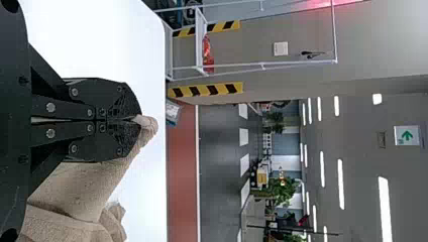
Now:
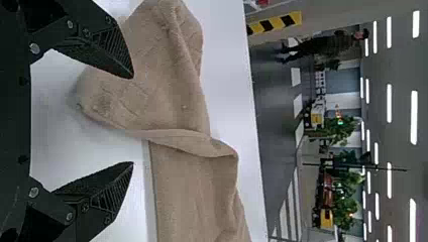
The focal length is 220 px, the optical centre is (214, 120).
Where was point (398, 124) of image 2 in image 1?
[329, 189]
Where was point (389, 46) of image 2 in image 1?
[320, 120]
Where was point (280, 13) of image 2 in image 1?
[225, 81]
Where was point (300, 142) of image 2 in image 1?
[245, 202]
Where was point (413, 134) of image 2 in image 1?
[341, 199]
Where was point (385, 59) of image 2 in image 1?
[317, 130]
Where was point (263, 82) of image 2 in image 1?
[211, 139]
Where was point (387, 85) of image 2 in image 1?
[320, 152]
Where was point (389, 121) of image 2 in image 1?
[323, 185]
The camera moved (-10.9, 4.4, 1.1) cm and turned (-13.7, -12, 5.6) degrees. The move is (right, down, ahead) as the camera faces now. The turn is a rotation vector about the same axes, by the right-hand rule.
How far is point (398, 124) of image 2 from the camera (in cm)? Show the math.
Same point in image 1: (329, 189)
Lens distortion: small
With the camera's turn undone = (329, 189) rotated by (13.7, 12, -5.6) degrees = (394, 125)
Disparity in x = 394 - 398 = -4 px, too small to triangulate
Depth ≈ 619.7 cm
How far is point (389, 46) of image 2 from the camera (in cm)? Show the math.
Same point in image 1: (320, 120)
Lens distortion: small
With the camera's turn undone = (320, 120) rotated by (13.7, 12, -5.6) degrees = (387, 47)
Disparity in x = 387 - 389 = -2 px, too small to triangulate
Depth ≈ 678.2 cm
